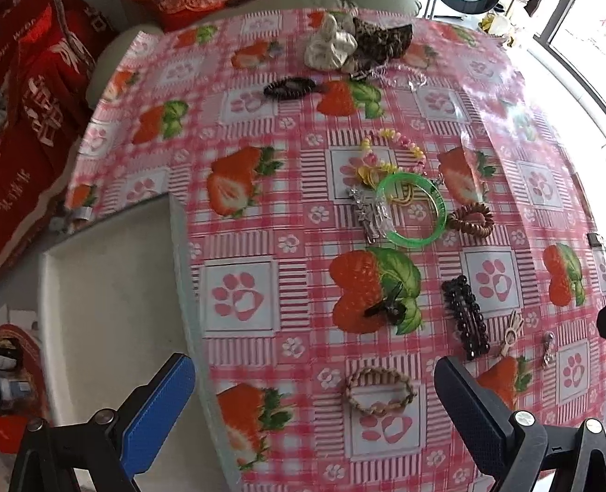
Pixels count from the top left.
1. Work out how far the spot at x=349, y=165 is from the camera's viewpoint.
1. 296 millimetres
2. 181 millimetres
1
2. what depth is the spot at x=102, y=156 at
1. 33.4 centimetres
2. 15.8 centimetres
1
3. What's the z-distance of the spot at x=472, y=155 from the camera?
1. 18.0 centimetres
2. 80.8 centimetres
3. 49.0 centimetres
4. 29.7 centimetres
4
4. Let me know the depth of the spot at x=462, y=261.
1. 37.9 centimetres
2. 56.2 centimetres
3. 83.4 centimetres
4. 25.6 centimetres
4
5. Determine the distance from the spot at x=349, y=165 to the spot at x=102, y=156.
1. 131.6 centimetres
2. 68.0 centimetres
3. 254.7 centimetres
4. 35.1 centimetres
4
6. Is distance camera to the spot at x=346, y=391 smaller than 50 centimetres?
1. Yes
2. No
1
